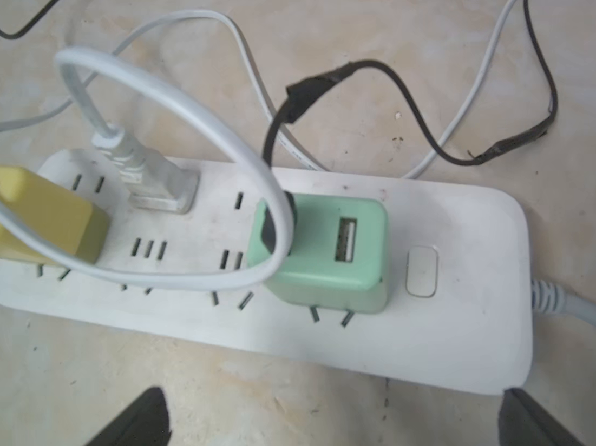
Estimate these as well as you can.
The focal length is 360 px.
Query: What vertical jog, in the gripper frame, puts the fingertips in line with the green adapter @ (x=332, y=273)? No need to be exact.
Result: 2 cm up.
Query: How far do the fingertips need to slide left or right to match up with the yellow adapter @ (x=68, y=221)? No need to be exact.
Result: 10 cm to the left.
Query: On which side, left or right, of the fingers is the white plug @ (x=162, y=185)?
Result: Left.
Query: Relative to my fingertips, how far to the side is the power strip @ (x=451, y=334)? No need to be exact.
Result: 4 cm to the right.
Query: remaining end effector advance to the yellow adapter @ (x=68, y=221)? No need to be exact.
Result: 6 cm.
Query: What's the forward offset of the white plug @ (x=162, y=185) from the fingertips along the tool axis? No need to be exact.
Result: 7 cm.
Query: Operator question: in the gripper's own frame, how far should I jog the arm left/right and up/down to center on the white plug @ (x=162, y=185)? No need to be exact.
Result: 7 cm to the left; 2 cm up.
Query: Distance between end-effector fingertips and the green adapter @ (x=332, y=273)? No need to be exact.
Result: 3 cm.
